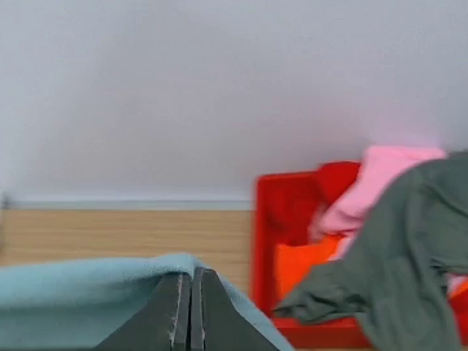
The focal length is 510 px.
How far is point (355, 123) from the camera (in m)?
0.754
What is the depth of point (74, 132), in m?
0.878
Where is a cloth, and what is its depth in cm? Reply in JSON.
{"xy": [383, 161], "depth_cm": 72.7}
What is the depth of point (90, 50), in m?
0.758
